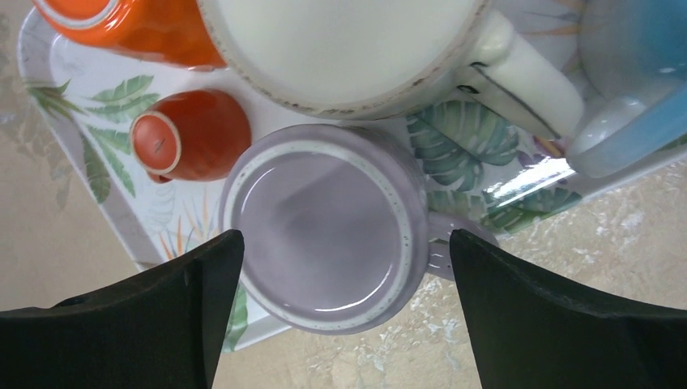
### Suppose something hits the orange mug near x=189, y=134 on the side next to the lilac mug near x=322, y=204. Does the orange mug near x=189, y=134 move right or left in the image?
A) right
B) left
B

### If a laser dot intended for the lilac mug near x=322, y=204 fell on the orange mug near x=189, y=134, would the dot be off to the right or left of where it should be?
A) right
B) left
B

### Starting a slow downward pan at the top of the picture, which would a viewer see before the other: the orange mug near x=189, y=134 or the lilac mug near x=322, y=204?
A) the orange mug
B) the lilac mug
A

